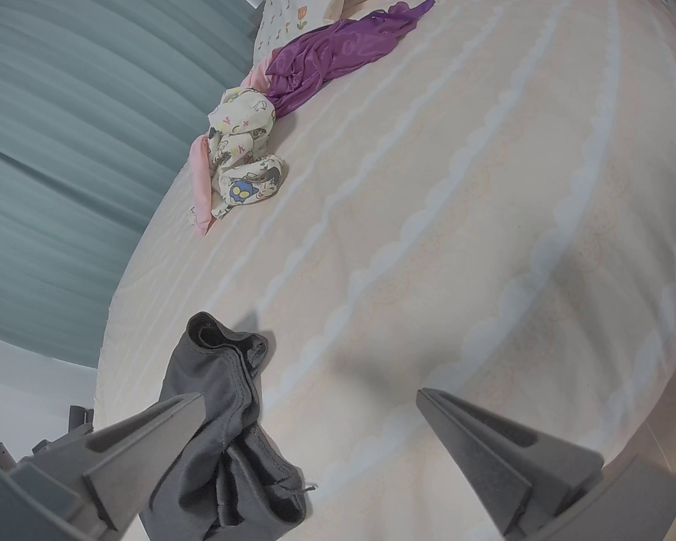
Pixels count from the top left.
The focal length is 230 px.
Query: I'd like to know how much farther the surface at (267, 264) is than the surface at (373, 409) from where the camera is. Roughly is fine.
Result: 11 centimetres.
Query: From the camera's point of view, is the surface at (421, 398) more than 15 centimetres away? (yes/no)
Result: No.
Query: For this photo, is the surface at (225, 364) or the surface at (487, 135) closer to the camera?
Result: The surface at (487, 135).
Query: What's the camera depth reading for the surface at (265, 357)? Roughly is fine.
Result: 18 centimetres.
